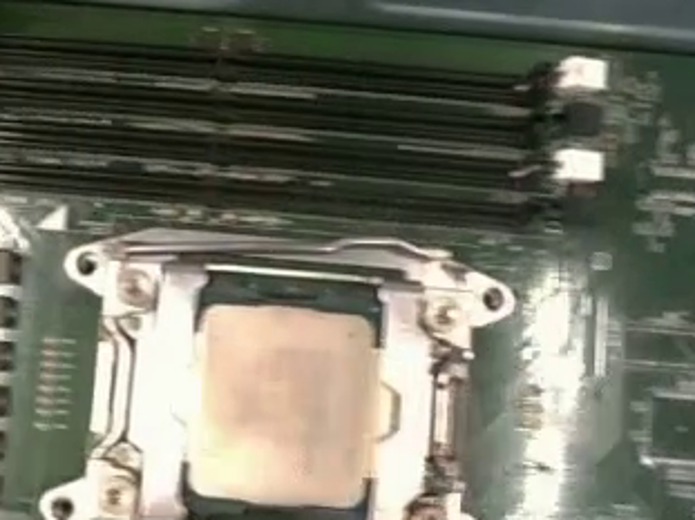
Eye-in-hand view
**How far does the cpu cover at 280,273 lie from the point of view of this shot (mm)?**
201

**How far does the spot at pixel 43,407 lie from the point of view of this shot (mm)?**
193

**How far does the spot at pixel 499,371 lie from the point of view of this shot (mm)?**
211

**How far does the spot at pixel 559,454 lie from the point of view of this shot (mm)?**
211

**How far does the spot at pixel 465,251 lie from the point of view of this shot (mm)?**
213

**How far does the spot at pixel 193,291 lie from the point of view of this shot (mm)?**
196

